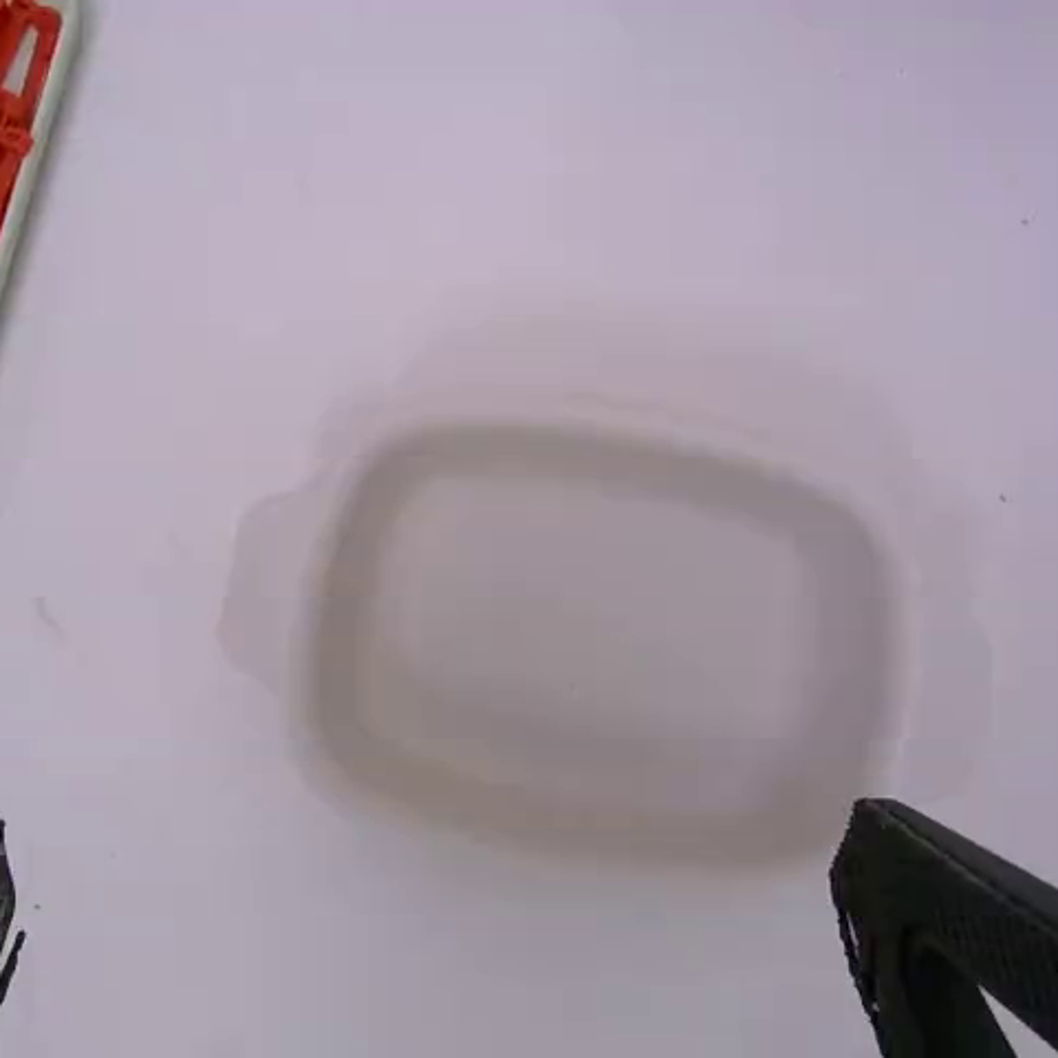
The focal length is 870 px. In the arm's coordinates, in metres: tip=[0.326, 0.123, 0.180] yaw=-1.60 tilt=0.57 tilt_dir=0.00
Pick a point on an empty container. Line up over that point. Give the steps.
Empty container: pixel (598, 640)
Spot straight below the gripper: (445, 707)
Offset right in the image ~ 0.054 m
Offset up in the image ~ 0.023 m
Image right, in the arm's axes = (cos(yaw), sin(yaw)) = (cos(-1.60), sin(-1.60)) = (-0.029, -1.000)
Image up, in the arm's axes = (-sin(yaw), cos(yaw)) = (1.000, -0.029)
Move = offset right * image right + offset up * image up = 0.054 * (-0.029, -1.000) + 0.023 * (1.000, -0.029) = (0.021, -0.055) m
Target = tip + move = (0.326, 0.123) + (0.021, -0.055) = (0.347, 0.068) m
Length of the move = sqrt(0.021**2 + (-0.055)**2) = 0.059 m
Lined up to begin with (within 0.02 m)? 0.059 >= 0.02, so no
